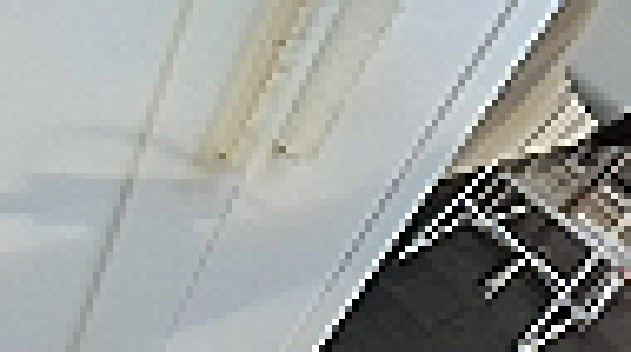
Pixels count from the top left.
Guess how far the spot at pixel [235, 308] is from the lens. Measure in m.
0.667 meters.
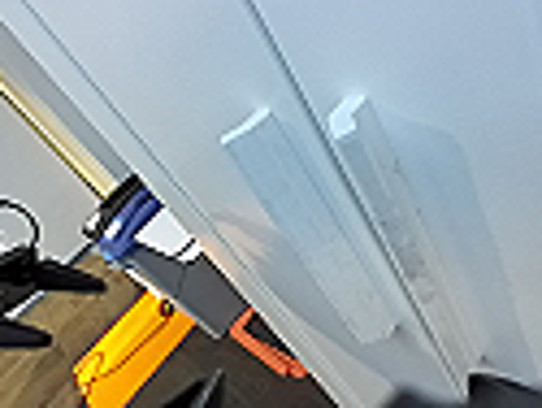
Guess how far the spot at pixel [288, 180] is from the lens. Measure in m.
0.225 meters.
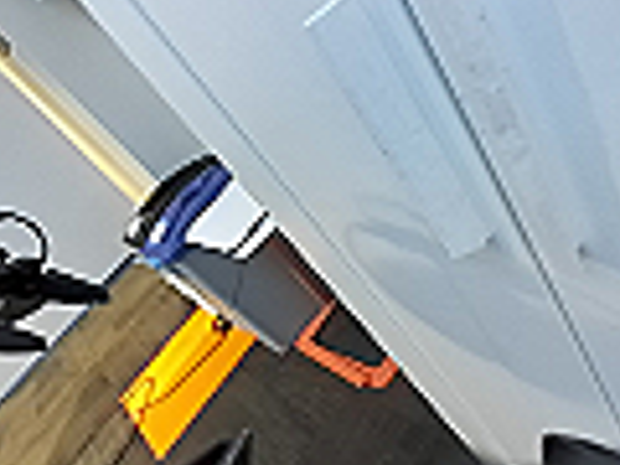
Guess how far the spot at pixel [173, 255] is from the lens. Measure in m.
1.433 meters.
